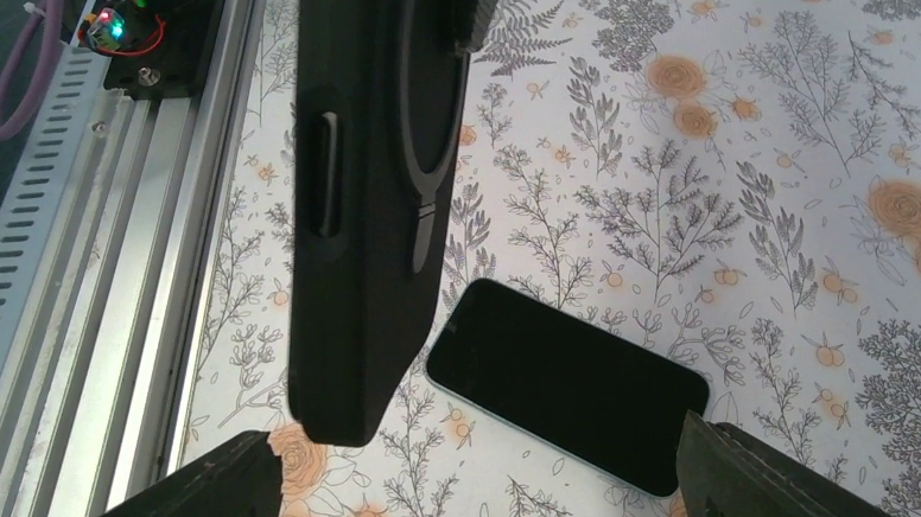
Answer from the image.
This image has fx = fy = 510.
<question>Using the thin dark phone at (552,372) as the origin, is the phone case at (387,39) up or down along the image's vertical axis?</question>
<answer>up</answer>
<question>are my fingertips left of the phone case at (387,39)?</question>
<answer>no</answer>
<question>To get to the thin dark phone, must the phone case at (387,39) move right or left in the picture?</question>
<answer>right</answer>
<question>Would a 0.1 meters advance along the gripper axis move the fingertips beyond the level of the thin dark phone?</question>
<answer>no</answer>
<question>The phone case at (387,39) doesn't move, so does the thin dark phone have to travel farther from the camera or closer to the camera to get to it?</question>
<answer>closer</answer>
